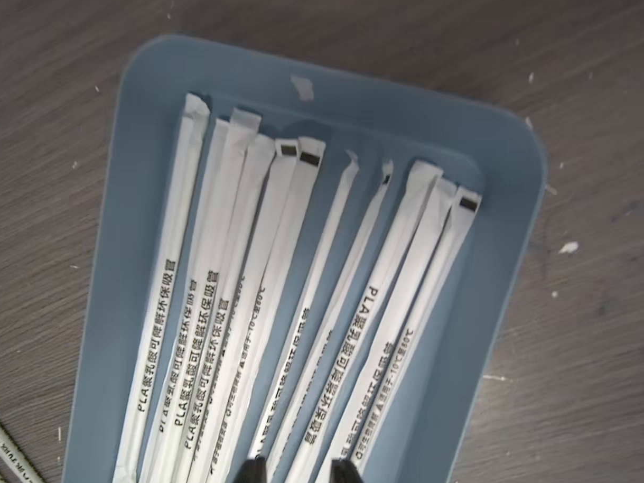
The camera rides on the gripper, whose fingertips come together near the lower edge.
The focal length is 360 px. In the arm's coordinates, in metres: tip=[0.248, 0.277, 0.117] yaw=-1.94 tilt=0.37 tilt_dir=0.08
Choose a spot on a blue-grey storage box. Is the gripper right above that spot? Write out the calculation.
Blue-grey storage box: pixel (384, 120)
Spot straight below the gripper: (342, 346)
Error right in the image: about 0.018 m
Error up in the image: about 0.108 m
Image right, in the arm's axes = (cos(yaw), sin(yaw)) = (cos(-1.94), sin(-1.94)) = (-0.361, -0.933)
Image up, in the arm's axes = (-sin(yaw), cos(yaw)) = (0.933, -0.361)
Move = error right * image right + error up * image up = 0.018 * (-0.361, -0.933) + 0.108 * (0.933, -0.361) = (0.094, -0.056) m
Goal = tip + move = (0.248, 0.277) + (0.094, -0.056) = (0.342, 0.221) m
Distance to move = sqrt(0.094^2 + (-0.056)^2) = 0.109 m
Lined up (within 0.02 m)? 0.109 >= 0.02, so no
